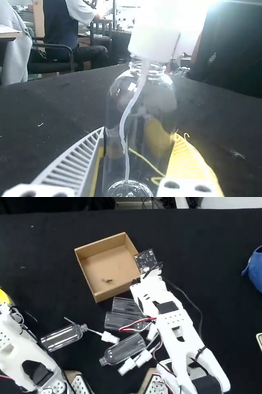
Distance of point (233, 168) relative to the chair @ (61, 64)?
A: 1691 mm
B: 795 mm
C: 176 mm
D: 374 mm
A
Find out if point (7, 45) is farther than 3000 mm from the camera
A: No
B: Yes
A
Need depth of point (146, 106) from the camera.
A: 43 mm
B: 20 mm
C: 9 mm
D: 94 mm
D
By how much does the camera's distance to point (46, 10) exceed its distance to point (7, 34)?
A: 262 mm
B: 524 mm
B
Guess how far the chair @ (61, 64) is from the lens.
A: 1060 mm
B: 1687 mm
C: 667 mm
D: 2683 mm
B
